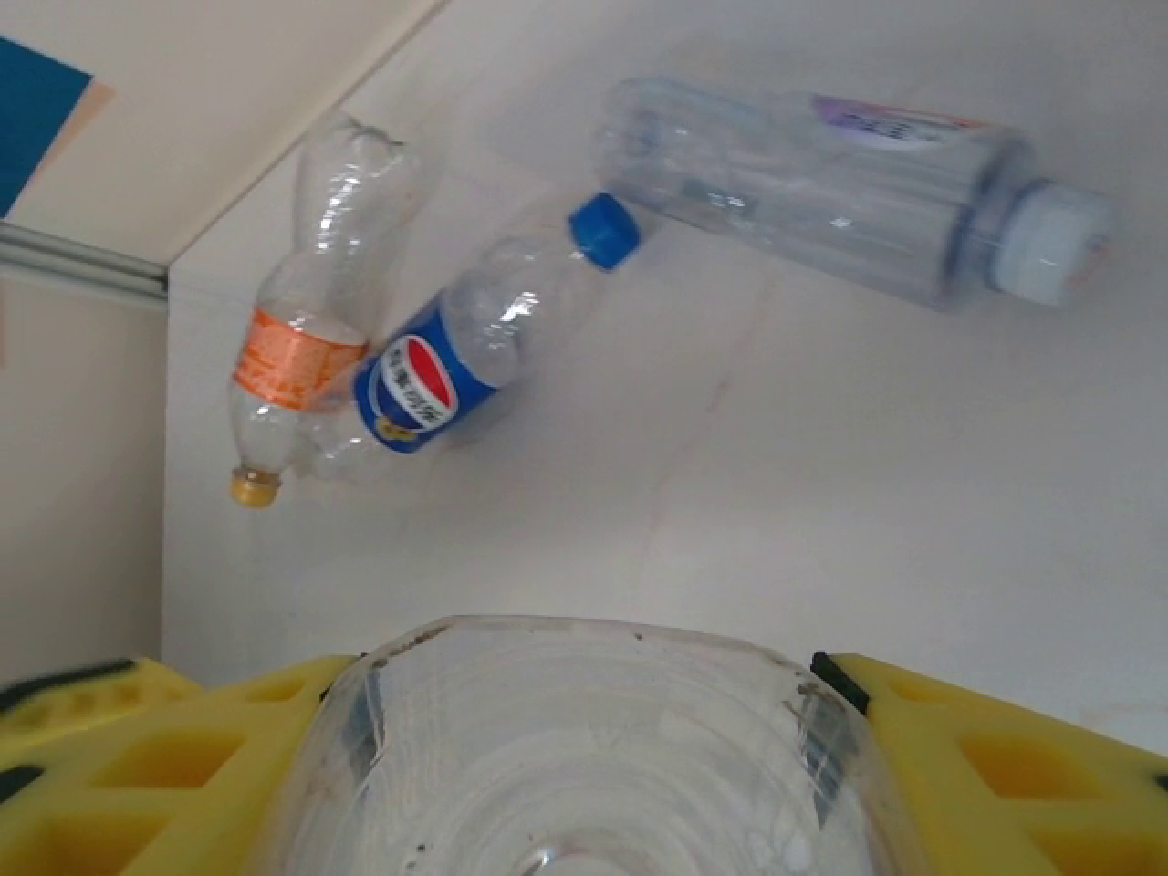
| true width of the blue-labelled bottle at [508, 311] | 5.5 cm |
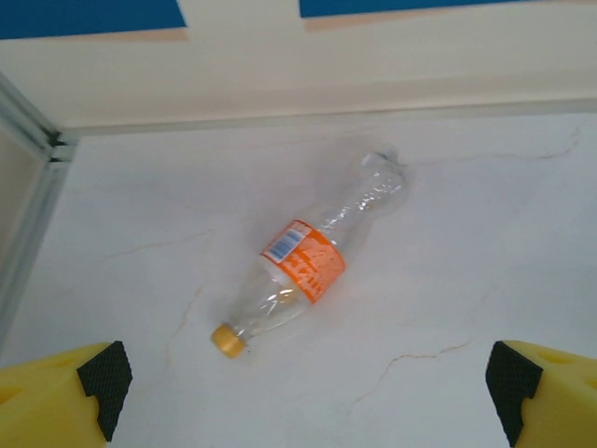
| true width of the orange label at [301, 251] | 6.5 cm |
